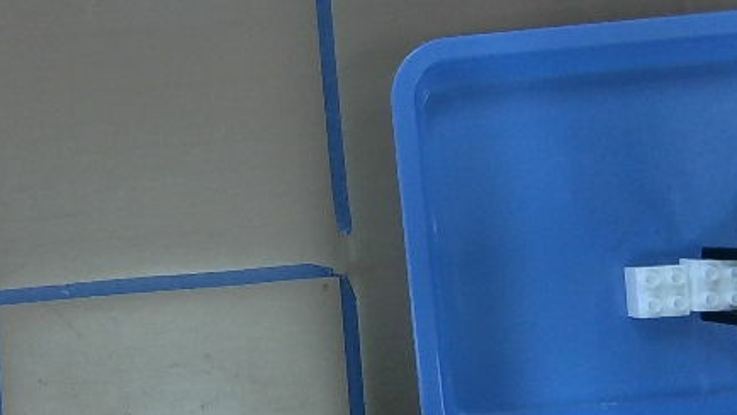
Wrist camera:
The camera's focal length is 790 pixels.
Operator: Before I do anything, I need to know how wide the block at (x=656, y=288) is.
Robot: About 3.7 cm
